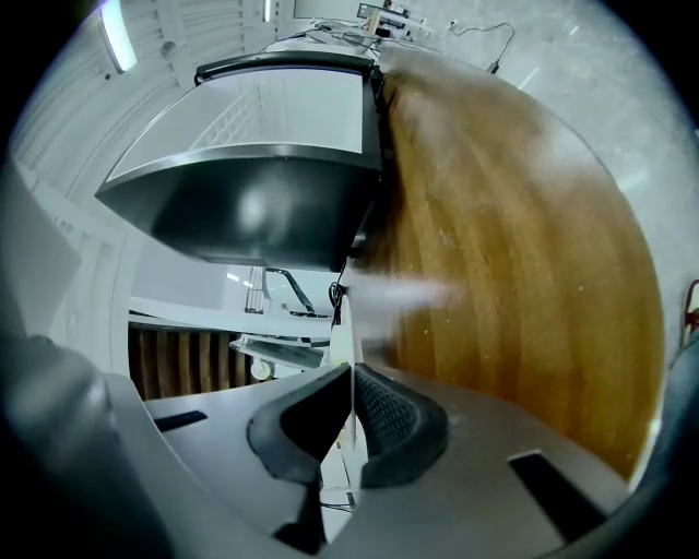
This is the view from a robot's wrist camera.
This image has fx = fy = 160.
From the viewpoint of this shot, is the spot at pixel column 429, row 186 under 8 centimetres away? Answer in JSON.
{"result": false}
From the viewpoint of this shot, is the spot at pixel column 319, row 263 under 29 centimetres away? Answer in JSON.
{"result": false}
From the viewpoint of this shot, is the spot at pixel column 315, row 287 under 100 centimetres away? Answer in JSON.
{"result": false}
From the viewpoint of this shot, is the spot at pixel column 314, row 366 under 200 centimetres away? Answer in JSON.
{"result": true}
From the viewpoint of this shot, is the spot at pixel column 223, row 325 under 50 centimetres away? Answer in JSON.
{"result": false}
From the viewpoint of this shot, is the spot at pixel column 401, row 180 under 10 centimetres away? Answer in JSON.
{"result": false}
